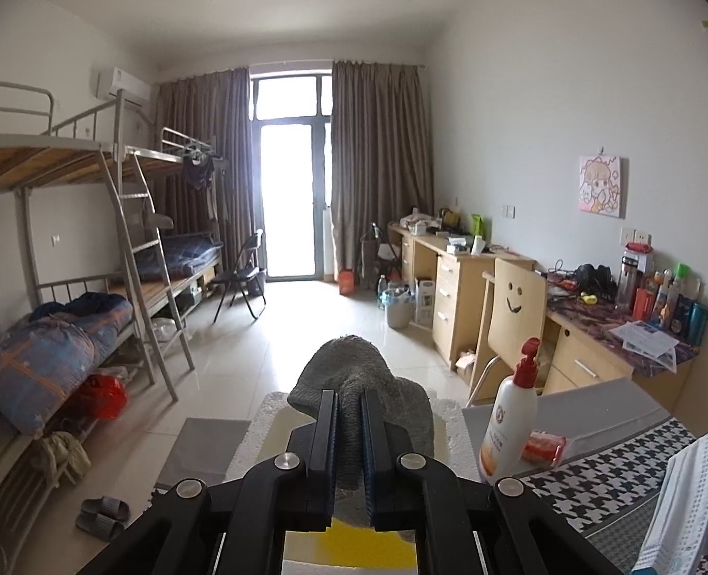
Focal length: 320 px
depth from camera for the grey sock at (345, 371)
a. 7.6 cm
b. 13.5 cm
b.
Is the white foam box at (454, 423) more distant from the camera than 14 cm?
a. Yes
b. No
a.
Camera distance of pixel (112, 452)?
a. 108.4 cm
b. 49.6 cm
a.
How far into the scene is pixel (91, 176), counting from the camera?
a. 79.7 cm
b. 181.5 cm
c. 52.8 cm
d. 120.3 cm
b.
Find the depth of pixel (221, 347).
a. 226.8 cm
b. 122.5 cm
a.
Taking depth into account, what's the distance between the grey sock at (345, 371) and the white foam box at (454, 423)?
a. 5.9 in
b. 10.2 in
a.
